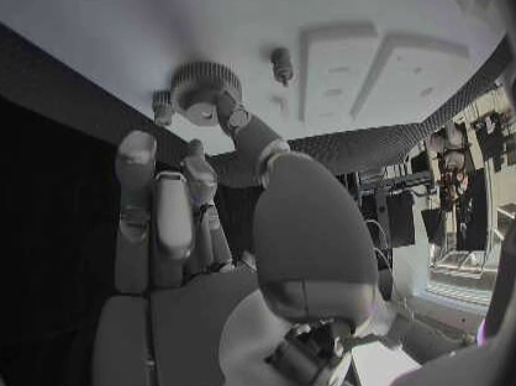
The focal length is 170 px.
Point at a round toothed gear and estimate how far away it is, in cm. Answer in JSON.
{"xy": [195, 86], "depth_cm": 11.5}
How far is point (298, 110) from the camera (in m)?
0.173
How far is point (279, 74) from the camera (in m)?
0.102
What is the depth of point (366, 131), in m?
0.220
